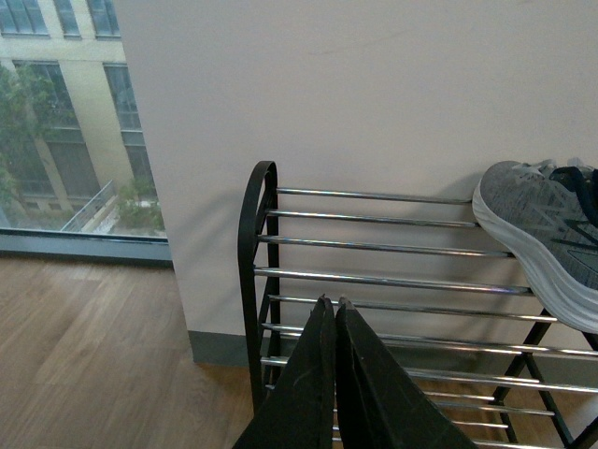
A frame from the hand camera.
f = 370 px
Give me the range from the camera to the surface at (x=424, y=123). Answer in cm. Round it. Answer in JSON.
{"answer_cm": 48}
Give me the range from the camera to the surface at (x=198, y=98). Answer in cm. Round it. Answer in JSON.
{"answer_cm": 49}
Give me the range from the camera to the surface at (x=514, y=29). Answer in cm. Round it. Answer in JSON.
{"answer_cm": 41}
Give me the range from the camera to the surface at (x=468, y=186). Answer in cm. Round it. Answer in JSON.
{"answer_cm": 52}
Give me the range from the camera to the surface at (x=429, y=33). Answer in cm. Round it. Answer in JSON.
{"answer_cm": 42}
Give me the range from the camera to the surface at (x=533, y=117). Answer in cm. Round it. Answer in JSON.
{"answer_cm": 46}
